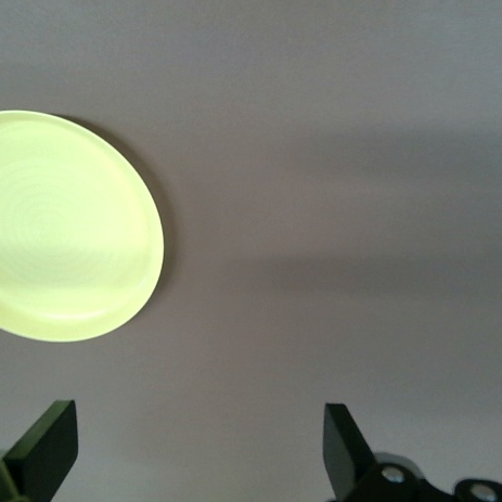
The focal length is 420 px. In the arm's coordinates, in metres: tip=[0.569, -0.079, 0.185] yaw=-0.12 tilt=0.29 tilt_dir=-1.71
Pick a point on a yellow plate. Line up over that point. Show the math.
Yellow plate: at (38, 229)
Going straight down, the gripper lands at: (217, 243)
Offset right in the image ≈ -0.140 m
Offset up in the image ≈ 0.014 m
Image right, in the arm's axes = (cos(yaw), sin(yaw)) = (cos(-0.12), sin(-0.12)) = (0.993, -0.120)
Image up, in the arm's axes = (-sin(yaw), cos(yaw)) = (0.120, 0.993)
Move = offset right * image right + offset up * image up = -0.140 * (0.993, -0.120) + 0.014 * (0.120, 0.993) = (-0.137, 0.031) m
Target = tip + move = (0.569, -0.079) + (-0.137, 0.031) = (0.432, -0.048) m
Length of the move = sqrt((-0.137)^2 + 0.031^2) = 0.140 m
Lined up to begin with (within 0.02 m)? 0.140 >= 0.02, so no
